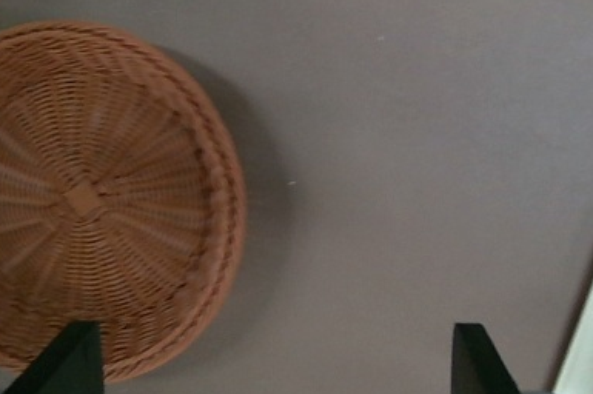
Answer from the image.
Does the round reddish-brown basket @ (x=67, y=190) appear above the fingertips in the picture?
Yes.

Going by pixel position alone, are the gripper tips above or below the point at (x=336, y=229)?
In the shot, the gripper tips are below the point at (x=336, y=229).

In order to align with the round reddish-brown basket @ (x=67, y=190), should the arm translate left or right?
That's left.

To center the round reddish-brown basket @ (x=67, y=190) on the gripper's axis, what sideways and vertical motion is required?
You'd move 20.6 cm left and 4.6 cm down.

